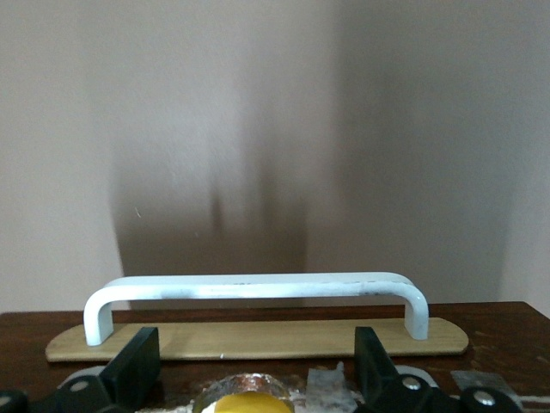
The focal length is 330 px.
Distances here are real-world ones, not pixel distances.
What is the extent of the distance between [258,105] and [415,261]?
19.8 cm

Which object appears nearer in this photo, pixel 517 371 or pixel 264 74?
pixel 517 371

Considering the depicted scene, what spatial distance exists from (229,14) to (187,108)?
7.9 centimetres

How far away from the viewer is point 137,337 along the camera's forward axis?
139mm

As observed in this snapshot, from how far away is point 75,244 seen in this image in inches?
12.11

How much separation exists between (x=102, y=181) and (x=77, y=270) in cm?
9.3

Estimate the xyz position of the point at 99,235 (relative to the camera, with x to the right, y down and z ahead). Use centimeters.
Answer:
(-16.4, 2.3, 30.5)

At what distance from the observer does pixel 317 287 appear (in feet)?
0.521

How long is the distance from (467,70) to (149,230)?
0.982 feet

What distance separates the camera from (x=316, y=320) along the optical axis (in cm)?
18.9

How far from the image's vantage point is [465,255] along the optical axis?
30.3 centimetres

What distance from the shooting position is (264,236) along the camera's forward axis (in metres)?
0.302

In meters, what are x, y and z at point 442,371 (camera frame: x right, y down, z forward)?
(0.079, 0.077, 0.158)

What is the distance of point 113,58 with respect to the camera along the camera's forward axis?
0.264 metres

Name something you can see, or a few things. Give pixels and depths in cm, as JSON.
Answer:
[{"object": "pale backing strip", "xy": [258, 340], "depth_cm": 17.0}]

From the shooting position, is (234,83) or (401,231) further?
(401,231)

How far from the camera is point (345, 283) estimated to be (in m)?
0.160

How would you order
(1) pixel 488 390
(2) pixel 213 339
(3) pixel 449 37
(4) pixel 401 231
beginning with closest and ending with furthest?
(1) pixel 488 390, (2) pixel 213 339, (3) pixel 449 37, (4) pixel 401 231
